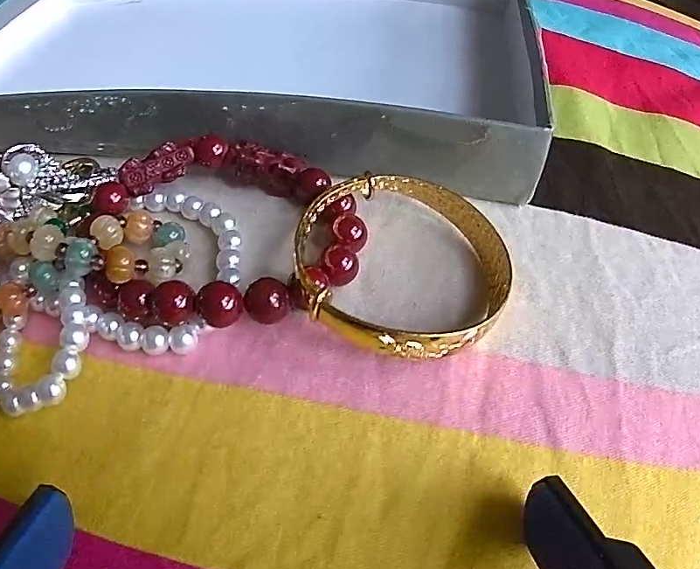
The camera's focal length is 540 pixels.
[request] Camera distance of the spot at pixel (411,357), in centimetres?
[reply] 12.6 cm
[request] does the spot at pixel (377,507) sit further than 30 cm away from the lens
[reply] nope
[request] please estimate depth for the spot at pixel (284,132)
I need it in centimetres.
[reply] 16.6 cm
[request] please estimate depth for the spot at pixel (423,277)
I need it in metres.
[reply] 0.153 m
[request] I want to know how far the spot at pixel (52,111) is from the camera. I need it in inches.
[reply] 6.6 in
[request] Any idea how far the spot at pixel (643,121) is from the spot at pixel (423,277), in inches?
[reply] 6.0 in
